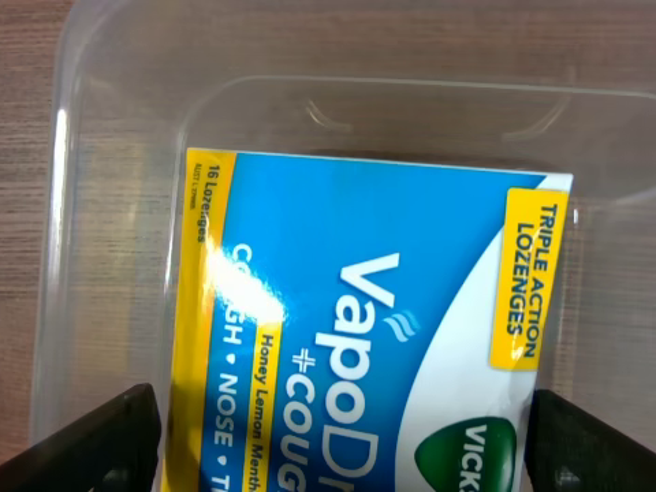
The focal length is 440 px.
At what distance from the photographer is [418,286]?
0.087 metres

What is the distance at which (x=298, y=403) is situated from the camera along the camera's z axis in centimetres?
9.1

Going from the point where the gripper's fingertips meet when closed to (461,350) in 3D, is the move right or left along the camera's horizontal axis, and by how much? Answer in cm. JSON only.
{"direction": "right", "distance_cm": 2.1}

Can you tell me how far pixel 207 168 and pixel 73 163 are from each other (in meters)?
0.124

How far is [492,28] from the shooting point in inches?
6.36

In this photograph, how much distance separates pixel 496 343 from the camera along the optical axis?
8.3 cm

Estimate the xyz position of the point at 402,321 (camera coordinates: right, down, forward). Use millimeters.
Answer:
(15, 15, 87)

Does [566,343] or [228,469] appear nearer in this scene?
[228,469]

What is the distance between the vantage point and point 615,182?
0.155 meters

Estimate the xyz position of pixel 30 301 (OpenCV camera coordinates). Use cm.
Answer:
(-12.6, 2.4, 19.4)

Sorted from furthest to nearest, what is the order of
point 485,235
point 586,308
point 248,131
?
point 248,131 → point 586,308 → point 485,235

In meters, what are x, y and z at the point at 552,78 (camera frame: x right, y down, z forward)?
(0.083, -0.062, 0.158)

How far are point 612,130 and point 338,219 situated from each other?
125mm

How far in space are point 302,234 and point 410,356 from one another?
0.107 ft

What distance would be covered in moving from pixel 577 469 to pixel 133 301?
0.551ft

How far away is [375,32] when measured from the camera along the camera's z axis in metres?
0.169

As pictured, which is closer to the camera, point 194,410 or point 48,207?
point 194,410

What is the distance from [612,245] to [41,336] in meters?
0.232

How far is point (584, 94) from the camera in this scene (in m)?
0.156

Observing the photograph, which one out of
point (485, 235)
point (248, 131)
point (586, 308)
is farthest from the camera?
point (248, 131)

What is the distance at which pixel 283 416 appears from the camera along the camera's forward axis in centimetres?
9.2

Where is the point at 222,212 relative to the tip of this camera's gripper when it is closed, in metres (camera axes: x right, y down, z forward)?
(-0.027, -0.042, 0.001)

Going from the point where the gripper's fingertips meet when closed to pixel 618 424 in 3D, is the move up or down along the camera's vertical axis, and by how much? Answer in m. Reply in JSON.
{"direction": "down", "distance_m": 0.031}

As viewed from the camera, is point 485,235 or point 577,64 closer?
point 485,235

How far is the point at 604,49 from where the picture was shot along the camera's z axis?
155mm

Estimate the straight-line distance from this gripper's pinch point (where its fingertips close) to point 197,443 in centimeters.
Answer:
3.3

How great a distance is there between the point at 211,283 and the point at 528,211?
0.216 ft
